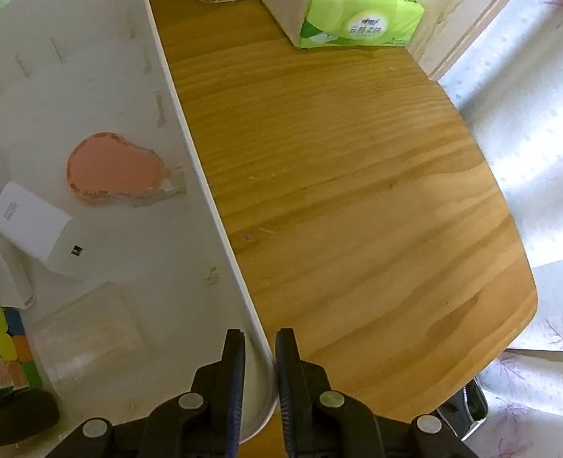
Compared to the pink tape dispenser at column 115, row 172, how much farther from the lens is the green tissue pack at column 346, row 2, in m? Number only. 0.03
Could you check if the black box at column 15, row 416 is closer to the camera than 0.066 meters? Write 1 for yes and 0 for no. 0
What's the z-distance of the white power bank at column 33, row 223 from the camera, in m? Number only. 0.13
For the point at column 377, row 208 and the point at column 212, row 272, how much farther from the camera is the first, in m? Number only. 0.04
What's the as-the-crow-flies distance from the white power bank at column 33, row 223 to the pink tape dispenser at column 115, row 172, in m? Number only. 0.07
So how far away from us is the point at column 426, row 355 in this picture, in m? Number only. 0.20
Depth reading at the point at column 343, row 206, in m? Number only. 0.22
Camera distance of the point at column 152, row 230, in m? Number only. 0.19
